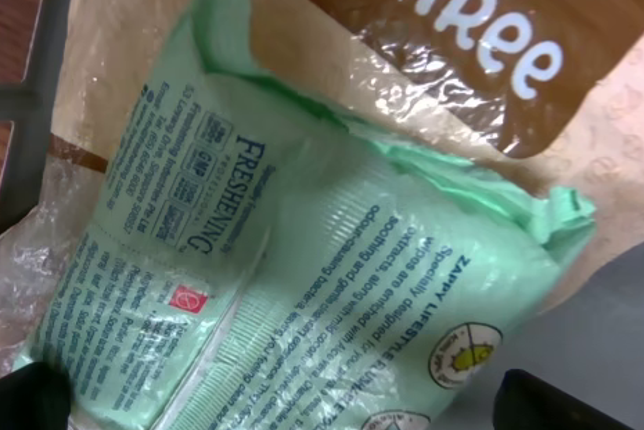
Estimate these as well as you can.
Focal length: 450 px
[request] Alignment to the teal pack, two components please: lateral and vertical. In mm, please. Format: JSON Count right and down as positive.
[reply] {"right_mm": 3, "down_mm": -42}
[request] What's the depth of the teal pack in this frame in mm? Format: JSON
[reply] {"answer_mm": 66}
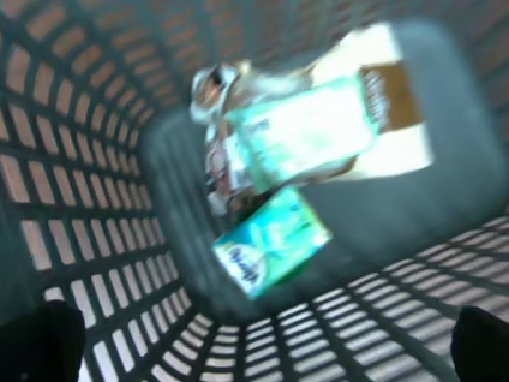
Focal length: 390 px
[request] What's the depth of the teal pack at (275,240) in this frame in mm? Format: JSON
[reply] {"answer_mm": 285}
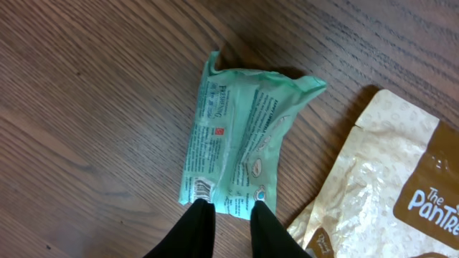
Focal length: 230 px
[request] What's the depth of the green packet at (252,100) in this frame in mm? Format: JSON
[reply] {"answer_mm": 134}
